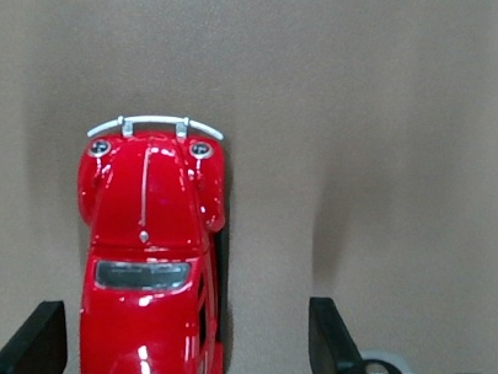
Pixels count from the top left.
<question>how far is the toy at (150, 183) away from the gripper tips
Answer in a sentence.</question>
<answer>The distance separating the toy at (150, 183) from the fingertips is 2.3 in.</answer>
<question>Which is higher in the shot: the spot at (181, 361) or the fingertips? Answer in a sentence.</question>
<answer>The fingertips are higher in the shot.</answer>
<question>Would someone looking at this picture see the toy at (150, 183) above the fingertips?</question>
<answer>Yes.</answer>
